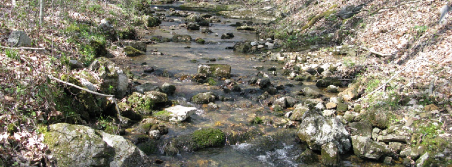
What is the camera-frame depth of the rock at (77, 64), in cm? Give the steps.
Edge pixels: (69, 64), (82, 64)
Real size across the line of sight ≈ 31.0 cm
Size in pixels = 82 − 69 = 13 px
Focal length ≈ 290 px
Depth = focal length × real size ÷ size in pixels = 290 × 31.0 ÷ 13 = 691.5 cm
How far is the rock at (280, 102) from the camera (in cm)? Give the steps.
Edge pixels: (272, 102), (287, 102)
Real size across the line of sight ≈ 39.7 cm
Size in pixels = 287 − 272 = 15 px
Depth = focal length × real size ÷ size in pixels = 290 × 39.7 ÷ 15 = 767.5 cm
